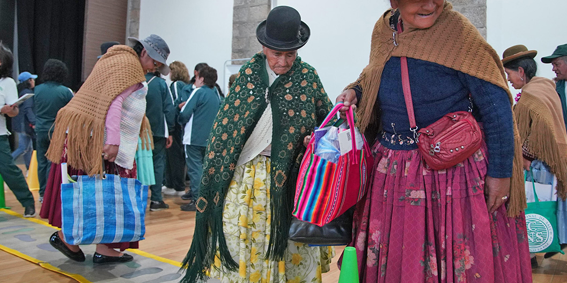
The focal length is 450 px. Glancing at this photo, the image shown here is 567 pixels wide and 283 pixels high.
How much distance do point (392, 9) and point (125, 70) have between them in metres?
1.74

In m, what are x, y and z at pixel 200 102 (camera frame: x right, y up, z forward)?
(-0.94, 0.45, 5.19)

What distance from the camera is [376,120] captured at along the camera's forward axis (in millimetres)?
1882

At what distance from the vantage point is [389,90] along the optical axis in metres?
1.71

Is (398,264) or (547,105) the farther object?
(547,105)

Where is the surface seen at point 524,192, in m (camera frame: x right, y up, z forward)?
(0.87, -0.18, 1.64)

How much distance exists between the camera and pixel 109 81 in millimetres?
2735

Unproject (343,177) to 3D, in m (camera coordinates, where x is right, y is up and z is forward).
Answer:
(0.21, -0.13, 1.61)

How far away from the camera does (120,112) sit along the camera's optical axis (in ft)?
9.18

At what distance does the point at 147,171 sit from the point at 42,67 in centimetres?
652

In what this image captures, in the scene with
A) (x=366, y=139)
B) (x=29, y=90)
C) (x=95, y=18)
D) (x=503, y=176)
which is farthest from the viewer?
(x=95, y=18)

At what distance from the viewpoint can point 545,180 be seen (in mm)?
3150

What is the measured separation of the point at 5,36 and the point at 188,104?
240 inches

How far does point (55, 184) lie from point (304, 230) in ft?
6.62

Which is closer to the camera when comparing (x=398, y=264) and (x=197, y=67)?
(x=398, y=264)

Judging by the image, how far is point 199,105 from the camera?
205 inches

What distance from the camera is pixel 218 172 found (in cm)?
224

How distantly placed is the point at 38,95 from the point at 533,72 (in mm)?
4542

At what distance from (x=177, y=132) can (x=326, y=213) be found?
4.54m

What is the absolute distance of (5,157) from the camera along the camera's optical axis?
13.5 ft

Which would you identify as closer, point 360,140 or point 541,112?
point 360,140

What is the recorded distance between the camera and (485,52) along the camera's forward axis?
1579 mm

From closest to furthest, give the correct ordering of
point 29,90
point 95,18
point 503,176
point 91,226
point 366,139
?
point 503,176
point 366,139
point 91,226
point 29,90
point 95,18
